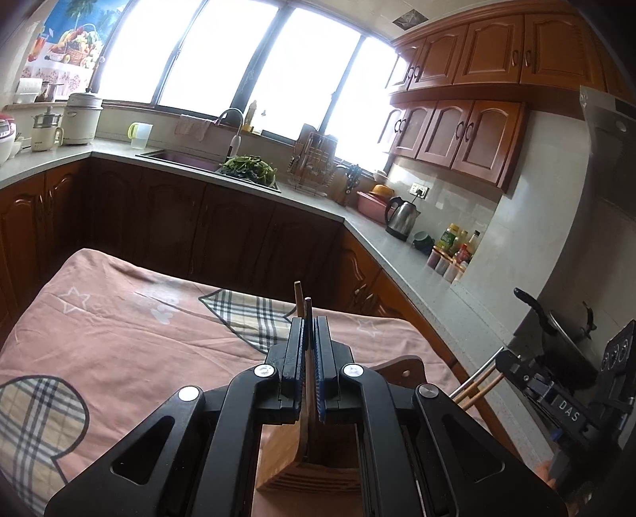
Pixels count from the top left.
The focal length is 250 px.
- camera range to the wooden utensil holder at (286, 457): 0.132 m
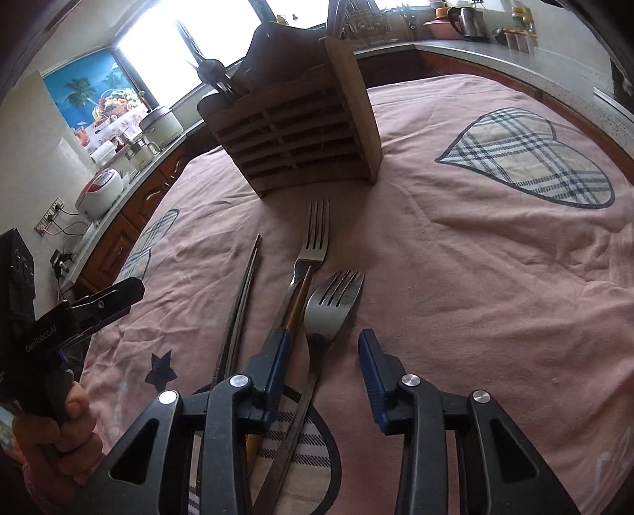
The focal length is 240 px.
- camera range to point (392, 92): 0.360 m
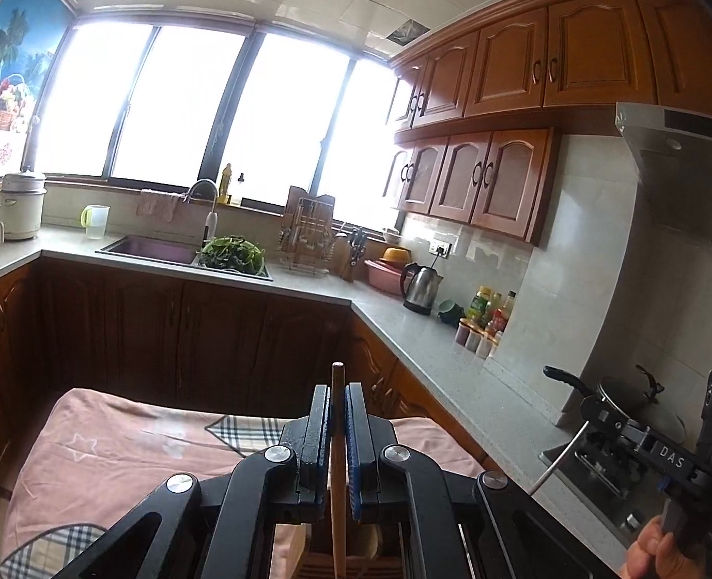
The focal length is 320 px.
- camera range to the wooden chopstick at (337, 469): 0.111 m
